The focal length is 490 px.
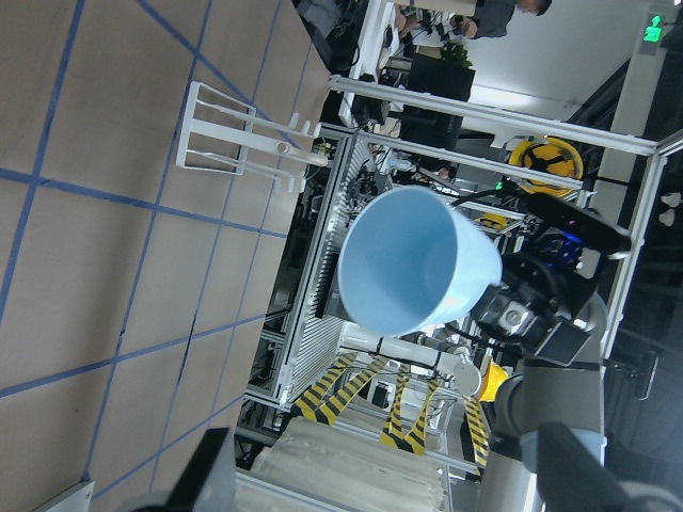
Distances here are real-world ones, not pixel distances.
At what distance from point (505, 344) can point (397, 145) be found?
1.75 meters

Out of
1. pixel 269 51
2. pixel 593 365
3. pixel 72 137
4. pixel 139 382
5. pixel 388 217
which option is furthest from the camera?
pixel 269 51

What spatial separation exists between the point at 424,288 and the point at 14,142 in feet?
1.40

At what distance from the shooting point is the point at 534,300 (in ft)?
1.24

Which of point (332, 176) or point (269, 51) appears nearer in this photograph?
point (269, 51)

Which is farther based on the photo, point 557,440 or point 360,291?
point 360,291

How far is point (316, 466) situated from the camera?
1929 mm

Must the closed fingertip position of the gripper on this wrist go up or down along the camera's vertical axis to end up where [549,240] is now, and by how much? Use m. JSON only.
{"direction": "up", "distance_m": 0.072}

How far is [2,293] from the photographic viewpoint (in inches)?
20.53

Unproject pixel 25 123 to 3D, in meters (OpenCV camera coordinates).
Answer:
(-0.318, -0.134, 0.491)

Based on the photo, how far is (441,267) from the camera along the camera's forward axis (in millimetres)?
360

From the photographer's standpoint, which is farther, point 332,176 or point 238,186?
point 332,176

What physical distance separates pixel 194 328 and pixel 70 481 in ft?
1.15

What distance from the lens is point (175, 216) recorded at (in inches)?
32.25

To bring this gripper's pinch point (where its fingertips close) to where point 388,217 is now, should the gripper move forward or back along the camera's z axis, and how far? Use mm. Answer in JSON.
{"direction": "forward", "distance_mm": 183}

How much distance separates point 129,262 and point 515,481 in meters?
0.59

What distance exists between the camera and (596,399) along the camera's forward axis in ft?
1.50

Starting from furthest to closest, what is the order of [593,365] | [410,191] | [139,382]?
[139,382]
[593,365]
[410,191]

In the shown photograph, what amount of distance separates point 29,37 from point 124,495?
2.577 feet

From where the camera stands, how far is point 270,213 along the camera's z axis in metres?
1.27

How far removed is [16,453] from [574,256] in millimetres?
668

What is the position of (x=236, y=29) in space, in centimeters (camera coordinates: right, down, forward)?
(-18.5, -39.2, 84.7)

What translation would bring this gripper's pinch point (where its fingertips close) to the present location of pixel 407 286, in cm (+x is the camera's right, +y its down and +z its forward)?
(3.3, -3.7, 20.0)

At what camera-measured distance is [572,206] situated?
40.9 cm

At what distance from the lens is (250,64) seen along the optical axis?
3.060ft

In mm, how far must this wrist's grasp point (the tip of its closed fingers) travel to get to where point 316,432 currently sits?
2059

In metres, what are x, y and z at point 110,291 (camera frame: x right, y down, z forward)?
(-0.334, 0.048, 0.707)
